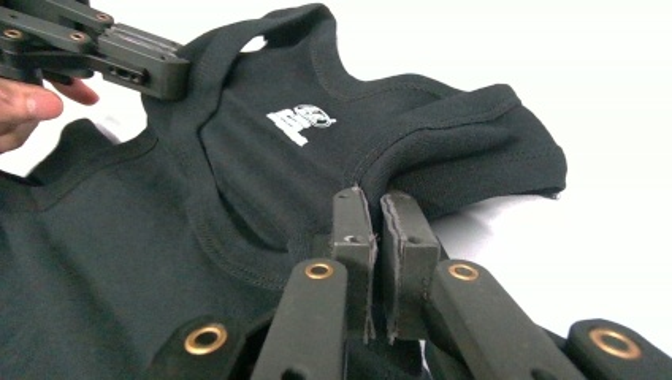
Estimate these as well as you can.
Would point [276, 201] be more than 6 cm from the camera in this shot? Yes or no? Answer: yes
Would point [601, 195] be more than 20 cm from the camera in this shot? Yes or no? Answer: no
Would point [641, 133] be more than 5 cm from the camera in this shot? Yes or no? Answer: yes
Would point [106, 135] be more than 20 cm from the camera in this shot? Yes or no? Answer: yes
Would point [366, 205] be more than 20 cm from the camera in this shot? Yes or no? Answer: no
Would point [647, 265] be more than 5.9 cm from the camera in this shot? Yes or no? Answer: yes
